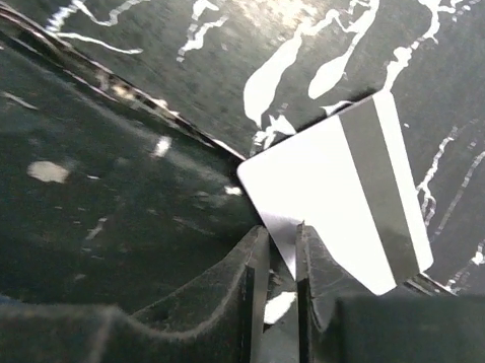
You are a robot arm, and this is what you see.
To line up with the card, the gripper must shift right.
